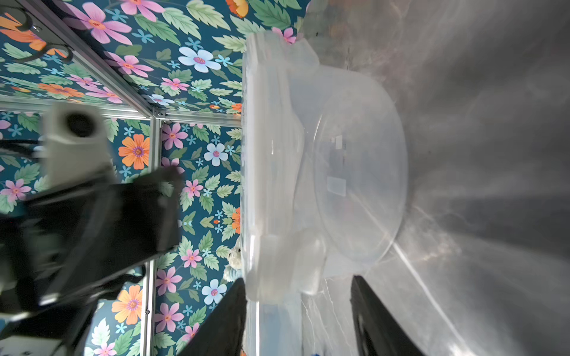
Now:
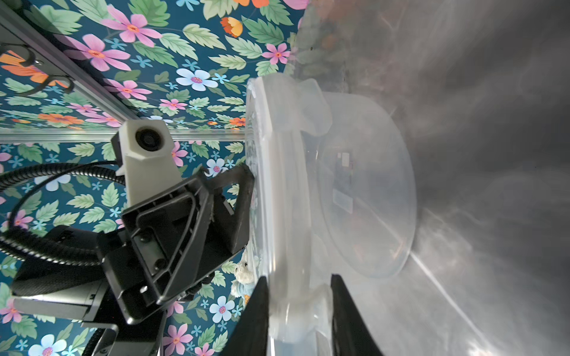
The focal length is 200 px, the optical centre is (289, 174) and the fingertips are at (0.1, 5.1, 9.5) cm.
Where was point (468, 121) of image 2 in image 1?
[469, 118]
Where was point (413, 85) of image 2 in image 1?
[416, 76]
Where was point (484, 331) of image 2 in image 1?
[465, 337]
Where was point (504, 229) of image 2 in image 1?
[496, 236]
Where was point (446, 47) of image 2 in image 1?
[453, 36]
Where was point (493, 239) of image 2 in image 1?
[484, 244]
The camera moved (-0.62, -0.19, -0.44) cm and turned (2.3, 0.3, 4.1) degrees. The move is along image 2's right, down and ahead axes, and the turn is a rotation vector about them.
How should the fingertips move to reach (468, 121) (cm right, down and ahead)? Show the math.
In image 1: (469, 118)
Lens distortion: small
Without the rotation = (469, 118) rotated by (-2.3, -0.3, -4.1) degrees = (461, 114)
Disparity in x = 461 − 468 = -7 px, too small to triangulate
Depth by eye ≈ 8.6 cm
Right of the camera ≈ 7.7 cm
Down from the camera ≈ -2.1 cm
From the fingertips = (right, down, depth) − fingertips = (7.7, -2.1, 8.6) − (0.1, 5.1, 9.5) = (7.6, -7.2, -0.9) cm
Is that point where the fingertips would close? no
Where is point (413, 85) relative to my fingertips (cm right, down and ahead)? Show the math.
In image 1: (416, 76)
Lens distortion: small
Without the rotation = (416, 76) rotated by (-2.3, -0.3, -4.1) degrees = (405, 78)
Disparity in x = 405 − 413 = -8 px, too small to triangulate
Depth by eye ≈ 11.0 cm
Right of the camera ≈ 6.8 cm
Down from the camera ≈ -4.6 cm
From the fingertips = (right, down, depth) − fingertips = (6.8, -4.6, 11.0) − (0.1, 5.1, 9.5) = (6.7, -9.7, 1.5) cm
Is that point where the fingertips would close? no
